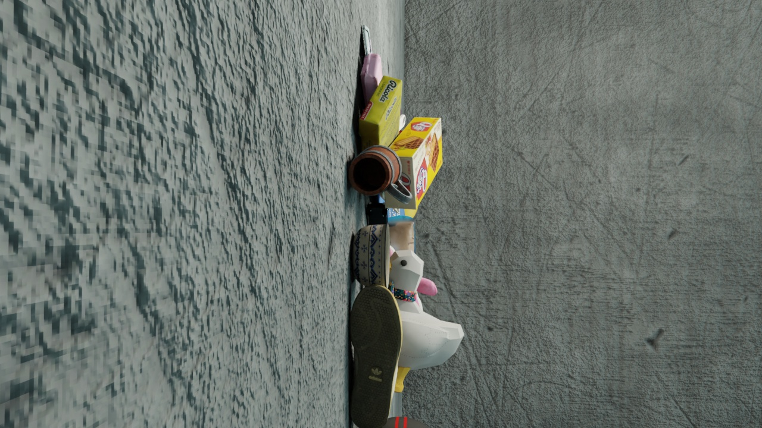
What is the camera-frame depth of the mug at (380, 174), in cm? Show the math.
Edges: (351, 161), (412, 198)
Actual span across the line of sight ≈ 11.9 cm
Span in pixels = √((412 − 351)² + (198 − 161)²) = 71 px
Focal length ≈ 550 px
Distance = focal length × actual span ÷ span in pixels = 550 × 11.9 ÷ 71 = 92.2 cm
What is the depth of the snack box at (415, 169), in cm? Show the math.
Edges: (420, 116), (409, 209)
Actual span across the line of sight ≈ 18.6 cm
Span in pixels = √((420 − 409)² + (209 − 116)²) = 94 px
Distance = focal length × actual span ÷ span in pixels = 550 × 18.6 ÷ 94 = 108.8 cm
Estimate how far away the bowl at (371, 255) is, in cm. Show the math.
Edges: (372, 224), (370, 285)
Actual span across the line of sight ≈ 10.5 cm
Span in pixels = √((372 − 370)² + (285 − 224)²) = 61 px
Distance = focal length × actual span ÷ span in pixels = 550 × 10.5 ÷ 61 = 94.7 cm
